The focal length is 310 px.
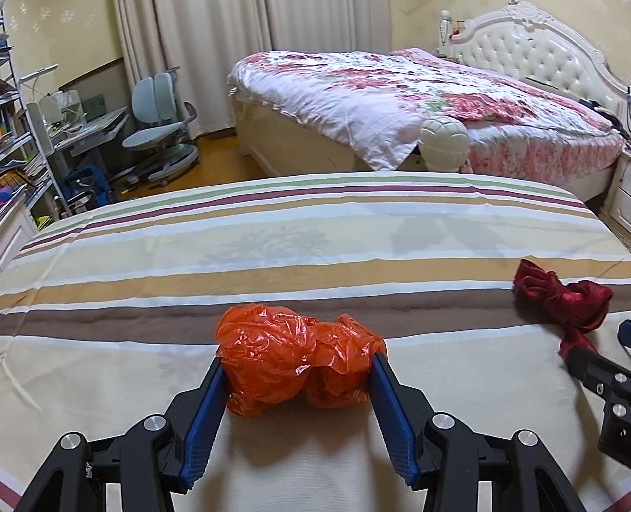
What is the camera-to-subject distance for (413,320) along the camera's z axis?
0.515ft

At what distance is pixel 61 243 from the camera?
0.869ft

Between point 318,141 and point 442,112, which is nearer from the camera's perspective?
point 442,112

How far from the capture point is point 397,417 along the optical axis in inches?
3.00

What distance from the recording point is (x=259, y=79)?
3.798 feet

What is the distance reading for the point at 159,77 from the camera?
169.5 cm

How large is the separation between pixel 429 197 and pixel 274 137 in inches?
48.68

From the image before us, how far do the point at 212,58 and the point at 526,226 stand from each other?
264.5cm

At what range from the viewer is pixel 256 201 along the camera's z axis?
0.270m

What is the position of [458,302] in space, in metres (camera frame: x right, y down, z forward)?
(0.085, 0.025, 0.164)

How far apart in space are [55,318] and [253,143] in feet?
5.818

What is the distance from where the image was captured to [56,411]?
0.114 m

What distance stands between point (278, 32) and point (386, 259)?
2.759m

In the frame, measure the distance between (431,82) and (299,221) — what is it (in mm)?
846

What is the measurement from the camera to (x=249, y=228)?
237 mm

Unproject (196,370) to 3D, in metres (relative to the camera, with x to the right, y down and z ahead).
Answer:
(-0.061, 0.059, 0.141)

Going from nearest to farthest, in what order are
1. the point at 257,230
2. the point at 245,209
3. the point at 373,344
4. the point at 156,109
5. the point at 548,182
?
the point at 373,344 < the point at 257,230 < the point at 245,209 < the point at 548,182 < the point at 156,109

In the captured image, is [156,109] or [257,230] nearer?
[257,230]

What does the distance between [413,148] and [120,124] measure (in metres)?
2.012

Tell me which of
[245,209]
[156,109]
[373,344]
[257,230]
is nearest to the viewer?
[373,344]

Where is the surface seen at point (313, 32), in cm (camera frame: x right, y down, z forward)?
(1.5, -204.3, 221.7)

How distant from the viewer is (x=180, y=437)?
0.210 ft

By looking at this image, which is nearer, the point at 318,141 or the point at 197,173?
the point at 318,141
